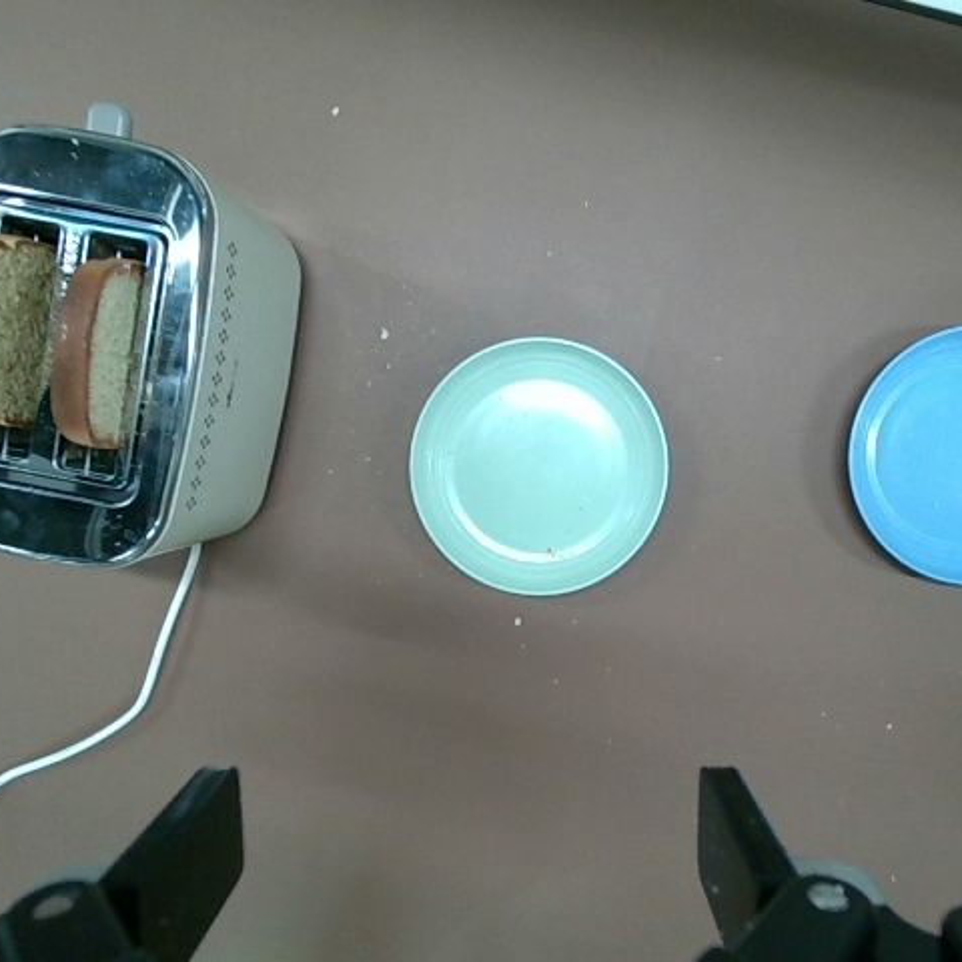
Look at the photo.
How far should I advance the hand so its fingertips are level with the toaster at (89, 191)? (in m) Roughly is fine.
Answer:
0.29 meters
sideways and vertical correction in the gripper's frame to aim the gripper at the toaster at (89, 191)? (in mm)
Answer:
235 millimeters to the left, then 206 millimeters up
